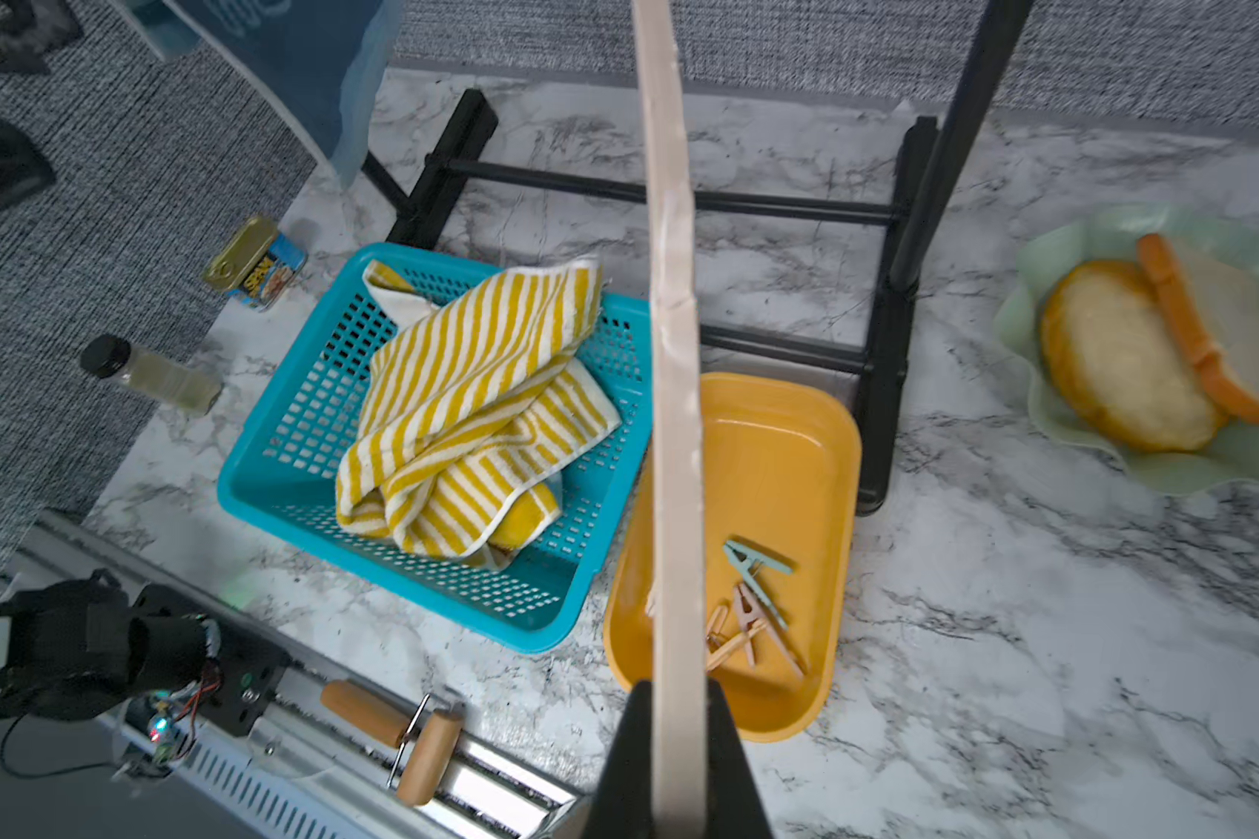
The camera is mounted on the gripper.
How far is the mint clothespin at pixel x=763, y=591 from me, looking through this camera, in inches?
Somewhere near 16.1 in.
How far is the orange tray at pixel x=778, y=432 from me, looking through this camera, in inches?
Somewhere near 18.0 in.
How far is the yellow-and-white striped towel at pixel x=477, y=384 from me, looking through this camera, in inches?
Somewhere near 15.6 in.
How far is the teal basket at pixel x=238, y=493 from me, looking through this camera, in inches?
Somewhere near 16.8 in.
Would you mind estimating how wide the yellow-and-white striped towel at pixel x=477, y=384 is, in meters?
Roughly 0.224 m.
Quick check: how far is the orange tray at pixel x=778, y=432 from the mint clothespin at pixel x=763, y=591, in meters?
Around 0.133 m.
